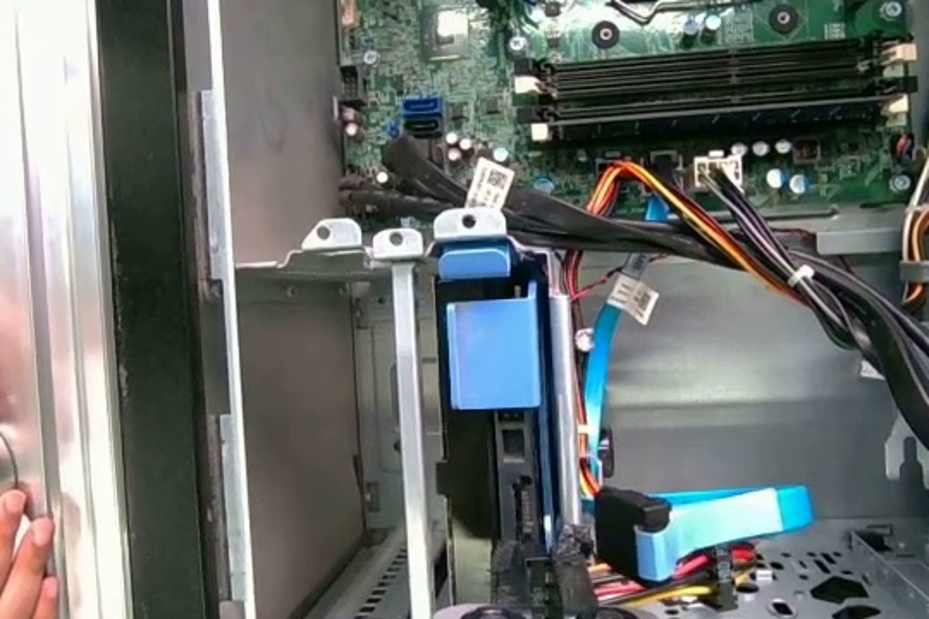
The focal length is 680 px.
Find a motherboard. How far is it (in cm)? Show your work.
Location: (549, 31)
Edges: (339, 47), (912, 47)
Size in pixels = 912 - 339 = 573 px
Actual size ≈ 23.8 cm
Distance = focal length * actual size / size in pixels = 680 * 23.8 / 573 = 28.2 cm
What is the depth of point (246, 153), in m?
0.22
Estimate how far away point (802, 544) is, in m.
0.30
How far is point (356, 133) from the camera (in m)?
0.30
